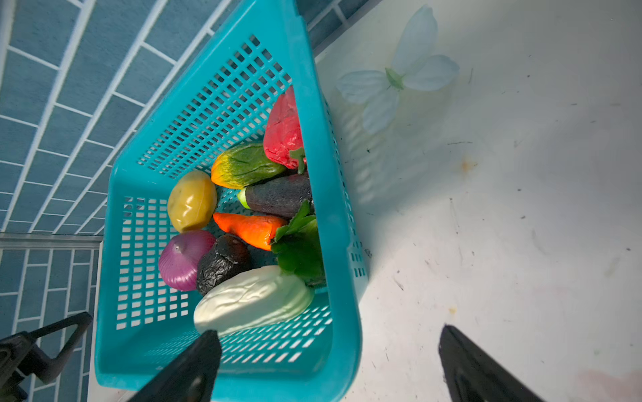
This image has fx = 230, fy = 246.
Estimate how far from the lens the point at x=419, y=111 is. A rough figure will do. approx. 201 mm
Estimate how far from the lens the point at x=375, y=345 is. A rough figure will do. approx. 194 mm
Estimate how far from the lens the point at x=191, y=373 is. A rough figure will do. approx. 74 mm
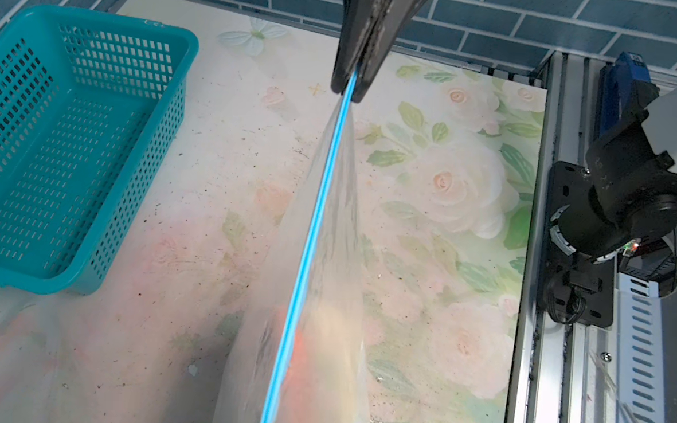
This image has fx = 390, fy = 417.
Estimate how far from the lens the point at x=466, y=213 is. A rough figure will do. approx. 528 mm
Estimate how far from the lens the point at x=508, y=382 is. A rough figure will do. approx. 437 mm
Estimate how far from the lens the point at x=408, y=284 is. A rough figure will do. approx. 464 mm
